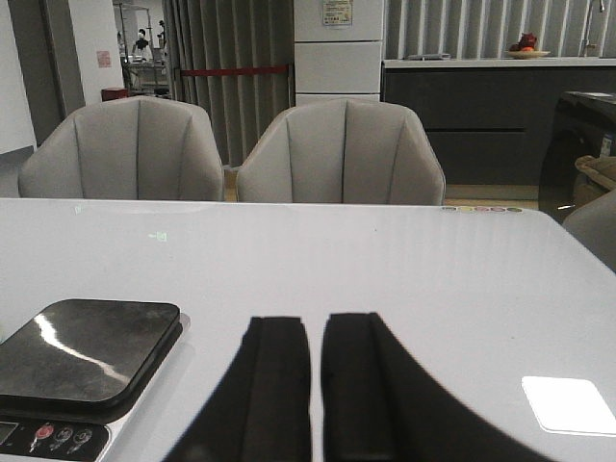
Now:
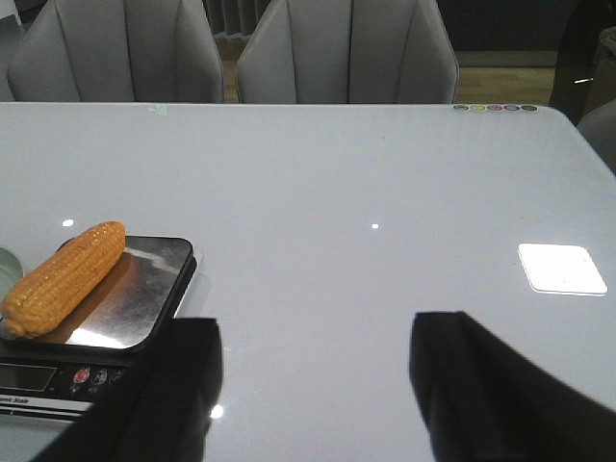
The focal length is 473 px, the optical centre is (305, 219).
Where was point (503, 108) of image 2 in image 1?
[490, 209]
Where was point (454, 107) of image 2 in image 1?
[443, 208]
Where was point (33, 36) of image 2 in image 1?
[48, 145]
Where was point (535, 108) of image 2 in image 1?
[520, 210]
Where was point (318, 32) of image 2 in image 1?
[314, 147]
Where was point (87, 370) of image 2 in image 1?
[51, 426]
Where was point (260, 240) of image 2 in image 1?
[250, 313]
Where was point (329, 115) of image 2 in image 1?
[323, 212]
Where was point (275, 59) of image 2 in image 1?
[274, 169]
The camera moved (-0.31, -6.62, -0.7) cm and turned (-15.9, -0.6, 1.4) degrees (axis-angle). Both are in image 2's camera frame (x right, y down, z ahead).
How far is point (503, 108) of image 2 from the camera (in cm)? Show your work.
Match in image 1: (490, 209)
Lens distortion: small
Without the rotation = (490, 209) rotated by (15.9, 0.6, -1.4) degrees = (503, 68)
Disparity in y = 68 − 108 = -40 px
Pixels from centre = 68 − 219 = -151 px
Depth = (focal length × move down − pixels from centre × move ahead) ÷ disparity = (473 × (-6.62) − (-151) × (-0.7)) ÷ (-40) = (-3131.26 − 105.7) ÷ (-40) = -3236.96 ÷ (-40) = 80.9 cm
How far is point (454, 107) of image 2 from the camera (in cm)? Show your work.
Match in image 1: (443, 208)
Lens distortion: small
Without the rotation = (443, 208) rotated by (15.9, 0.6, -1.4) degrees = (453, 68)
Disparity in y = 68 − 107 = -39 px
Pixels from centre = 68 − 219 = -151 px
Depth = (focal length × move down − pixels from centre × move ahead) ÷ disparity = (473 × (-6.62) − (-151) × (-0.7)) ÷ (-39) = (-3131.26 − 105.7) ÷ (-39) = -3236.96 ÷ (-39) = 83.0 cm
